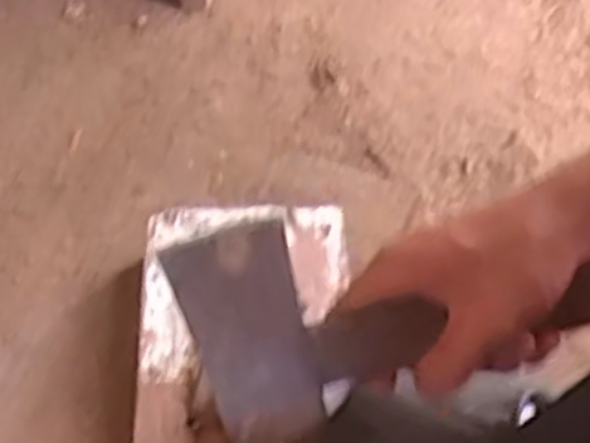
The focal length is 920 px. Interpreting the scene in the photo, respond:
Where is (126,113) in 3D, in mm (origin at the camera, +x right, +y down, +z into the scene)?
(-143, -91, 772)

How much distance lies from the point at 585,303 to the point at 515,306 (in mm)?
51

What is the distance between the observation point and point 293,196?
2.430 ft

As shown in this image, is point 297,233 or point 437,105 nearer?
point 297,233

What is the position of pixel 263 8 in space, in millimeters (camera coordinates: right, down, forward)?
(-30, -202, 863)

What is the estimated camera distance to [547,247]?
0.455 metres

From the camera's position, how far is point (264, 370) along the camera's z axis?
0.466 m

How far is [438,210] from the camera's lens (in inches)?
28.84

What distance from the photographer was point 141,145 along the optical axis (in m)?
0.756

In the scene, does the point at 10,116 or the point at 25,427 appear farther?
the point at 10,116

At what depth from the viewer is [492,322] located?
461mm

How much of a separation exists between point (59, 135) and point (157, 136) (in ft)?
0.274

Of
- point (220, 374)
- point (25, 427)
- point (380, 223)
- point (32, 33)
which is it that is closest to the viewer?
point (220, 374)

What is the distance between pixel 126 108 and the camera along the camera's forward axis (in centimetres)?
77.6

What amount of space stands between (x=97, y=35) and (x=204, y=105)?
5.63 inches

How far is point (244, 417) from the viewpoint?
1.544ft

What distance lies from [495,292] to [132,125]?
402 mm

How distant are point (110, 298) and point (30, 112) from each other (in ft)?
0.660

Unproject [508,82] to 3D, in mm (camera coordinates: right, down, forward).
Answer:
(187, -123, 826)

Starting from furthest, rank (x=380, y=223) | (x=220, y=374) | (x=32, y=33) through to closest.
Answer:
(x=32, y=33) > (x=380, y=223) > (x=220, y=374)

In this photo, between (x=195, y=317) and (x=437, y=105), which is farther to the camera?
(x=437, y=105)

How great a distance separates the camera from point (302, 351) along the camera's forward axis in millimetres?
467

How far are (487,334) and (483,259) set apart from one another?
0.037 metres
